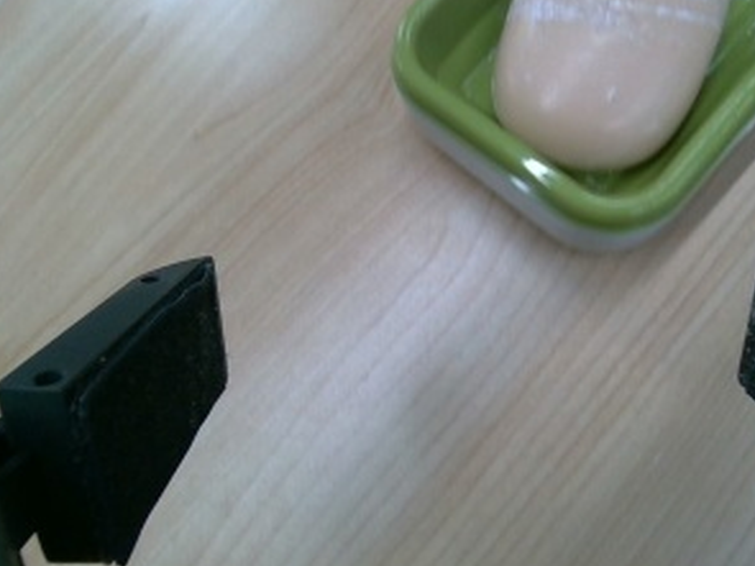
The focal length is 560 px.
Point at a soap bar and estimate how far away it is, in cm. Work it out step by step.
Position in the image: (615, 24)
Edge pixels: (497, 67), (705, 67)
Size in the image = 705 - 497 = 208 px
Actual size ≈ 5.4 cm
Distance = focal length · actual size / size in the image = 560 · 5.4 / 208 = 14.5 cm
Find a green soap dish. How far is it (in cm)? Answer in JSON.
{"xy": [600, 211], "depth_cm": 13.8}
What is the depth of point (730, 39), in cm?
16.5
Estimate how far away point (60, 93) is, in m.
0.222
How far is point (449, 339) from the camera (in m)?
0.172
